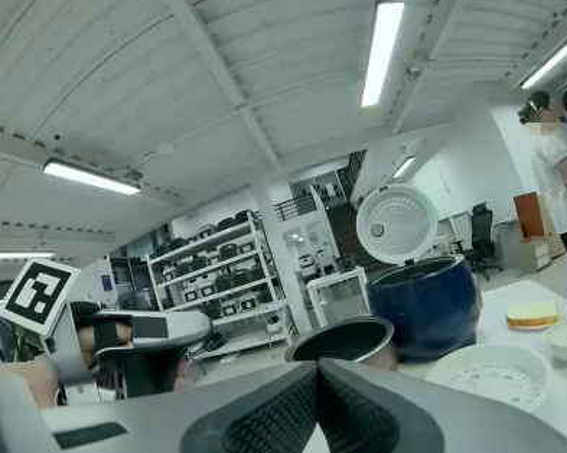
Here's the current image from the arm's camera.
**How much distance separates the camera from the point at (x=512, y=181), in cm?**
207.3 centimeters from the camera.

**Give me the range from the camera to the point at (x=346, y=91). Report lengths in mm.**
Roughly 2428 millimeters from the viewpoint.

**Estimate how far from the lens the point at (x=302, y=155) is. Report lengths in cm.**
About 361.2 centimeters.

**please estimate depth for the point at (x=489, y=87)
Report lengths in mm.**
Somewhere near 2147 millimeters.

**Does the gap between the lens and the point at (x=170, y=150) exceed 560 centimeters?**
no

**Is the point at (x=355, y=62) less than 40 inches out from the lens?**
no

